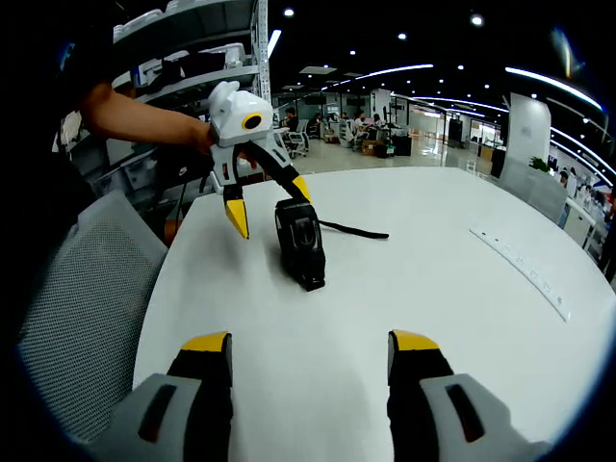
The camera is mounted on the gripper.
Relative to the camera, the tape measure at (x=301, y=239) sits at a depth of 221 mm.
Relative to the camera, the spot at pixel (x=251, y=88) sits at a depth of 1165 mm.
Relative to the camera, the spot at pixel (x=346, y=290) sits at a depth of 232 mm.
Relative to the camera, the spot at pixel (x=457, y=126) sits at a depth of 4149 mm.
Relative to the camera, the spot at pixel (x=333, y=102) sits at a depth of 5149 mm.
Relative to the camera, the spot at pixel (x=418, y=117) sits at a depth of 4573 mm.
